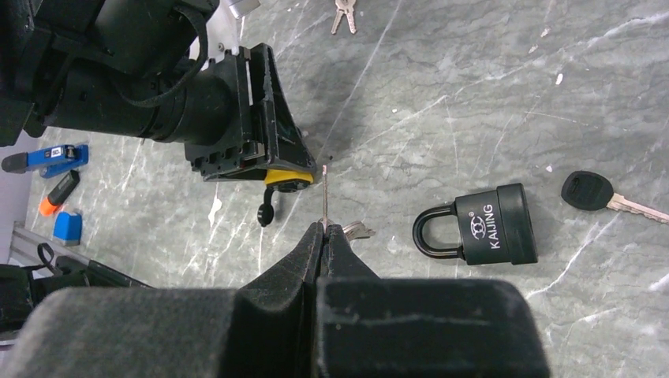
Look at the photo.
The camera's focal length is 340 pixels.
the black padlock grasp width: 0.051 meters
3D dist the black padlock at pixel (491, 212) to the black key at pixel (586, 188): 0.066 meters
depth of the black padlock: 0.246 meters
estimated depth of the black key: 0.237 meters
